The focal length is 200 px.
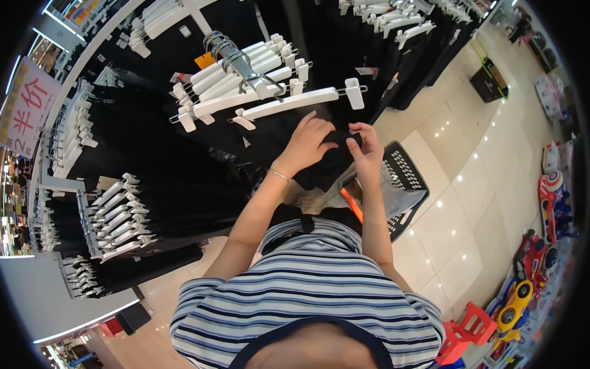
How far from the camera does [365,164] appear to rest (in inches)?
13.68

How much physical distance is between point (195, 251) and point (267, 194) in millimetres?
1326

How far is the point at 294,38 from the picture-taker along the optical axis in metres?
0.836

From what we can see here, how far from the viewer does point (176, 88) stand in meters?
0.363

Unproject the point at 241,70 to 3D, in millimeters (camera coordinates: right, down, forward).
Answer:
(-80, -174, 253)

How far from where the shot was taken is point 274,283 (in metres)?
0.230

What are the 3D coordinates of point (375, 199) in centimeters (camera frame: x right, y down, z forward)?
(16.3, 3.1, 37.2)

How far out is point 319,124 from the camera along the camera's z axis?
1.245ft

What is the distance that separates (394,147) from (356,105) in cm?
86.3

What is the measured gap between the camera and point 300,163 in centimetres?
38.4

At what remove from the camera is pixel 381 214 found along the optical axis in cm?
38.0

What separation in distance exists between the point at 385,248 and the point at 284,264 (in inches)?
9.76

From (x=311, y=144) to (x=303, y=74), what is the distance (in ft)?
0.578

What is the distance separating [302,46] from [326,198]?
108.1 cm

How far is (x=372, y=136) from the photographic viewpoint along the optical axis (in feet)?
1.157

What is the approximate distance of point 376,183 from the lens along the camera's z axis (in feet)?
1.194

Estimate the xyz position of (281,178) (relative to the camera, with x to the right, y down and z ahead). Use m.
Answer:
(-0.026, -0.011, 0.380)

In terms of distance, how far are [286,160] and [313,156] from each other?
2.08 inches
